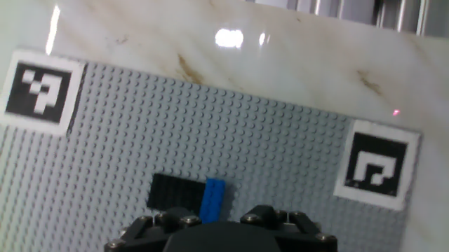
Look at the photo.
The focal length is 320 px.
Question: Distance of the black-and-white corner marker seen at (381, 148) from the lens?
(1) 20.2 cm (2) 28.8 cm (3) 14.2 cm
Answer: 2

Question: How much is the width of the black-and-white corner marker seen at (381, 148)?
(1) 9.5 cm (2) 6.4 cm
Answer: 2

